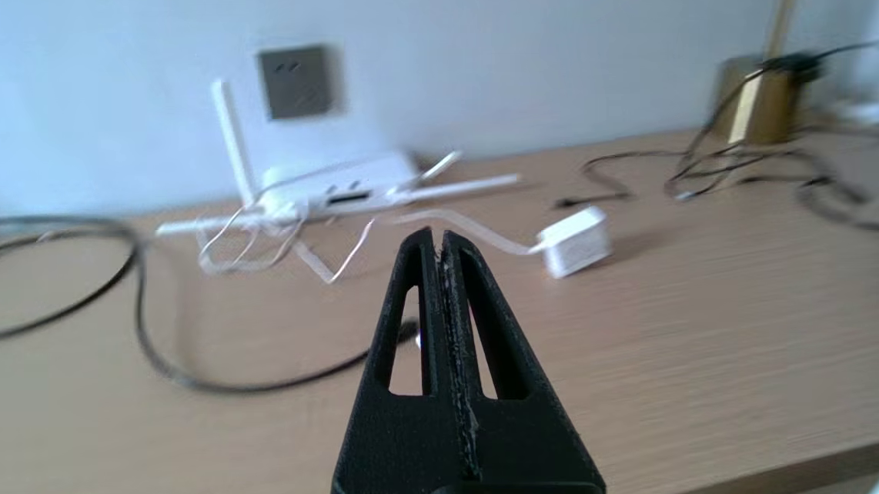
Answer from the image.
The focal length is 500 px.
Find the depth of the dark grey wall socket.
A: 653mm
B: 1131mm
A
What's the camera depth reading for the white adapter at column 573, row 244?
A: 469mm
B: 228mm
A
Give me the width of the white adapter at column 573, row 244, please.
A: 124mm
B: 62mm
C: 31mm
B
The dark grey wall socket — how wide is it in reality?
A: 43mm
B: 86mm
B
